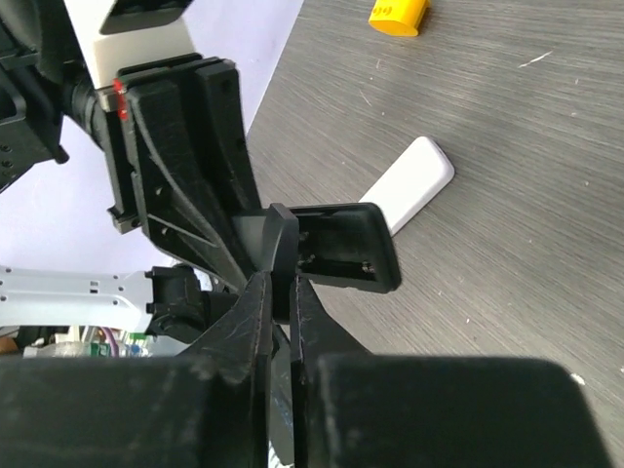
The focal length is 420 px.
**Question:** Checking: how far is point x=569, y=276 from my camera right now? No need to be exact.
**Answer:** 0.29 meters.

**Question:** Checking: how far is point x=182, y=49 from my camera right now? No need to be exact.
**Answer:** 0.22 meters.

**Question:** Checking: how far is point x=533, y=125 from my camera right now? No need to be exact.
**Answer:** 0.33 meters.

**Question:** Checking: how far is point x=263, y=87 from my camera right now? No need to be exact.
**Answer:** 0.72 meters.

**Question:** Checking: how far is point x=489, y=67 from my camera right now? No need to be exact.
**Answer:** 0.37 meters.

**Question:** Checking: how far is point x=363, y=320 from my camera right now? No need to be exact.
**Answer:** 0.43 meters.

